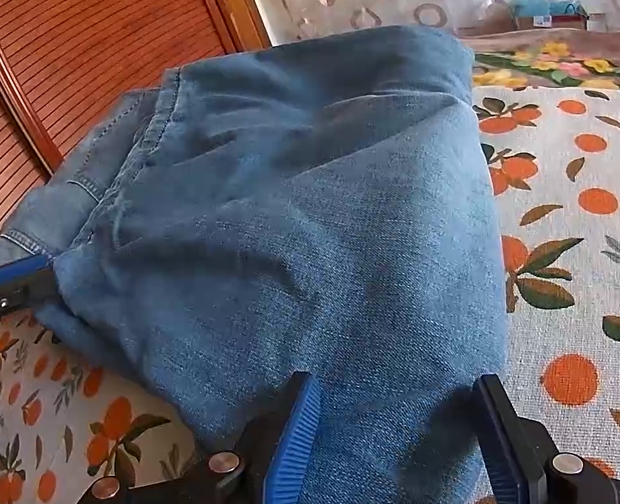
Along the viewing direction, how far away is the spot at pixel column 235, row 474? 8 centimeters
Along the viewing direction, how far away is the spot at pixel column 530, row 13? 137 centimeters
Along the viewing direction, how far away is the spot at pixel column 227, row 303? 16 centimeters
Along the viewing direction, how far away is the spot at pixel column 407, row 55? 25 centimeters
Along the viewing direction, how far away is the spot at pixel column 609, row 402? 11 centimeters
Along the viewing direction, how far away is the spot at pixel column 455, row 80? 24 centimeters
